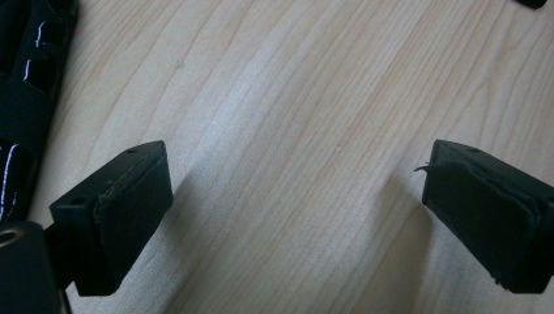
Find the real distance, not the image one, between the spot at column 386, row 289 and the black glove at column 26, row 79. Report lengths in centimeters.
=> About 14.9 cm, straight-line.
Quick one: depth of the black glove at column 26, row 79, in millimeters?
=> 106 mm or so.
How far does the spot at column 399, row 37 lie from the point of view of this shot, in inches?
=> Roughly 5.0 in.
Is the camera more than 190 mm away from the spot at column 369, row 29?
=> no
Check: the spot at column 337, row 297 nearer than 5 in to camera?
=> yes
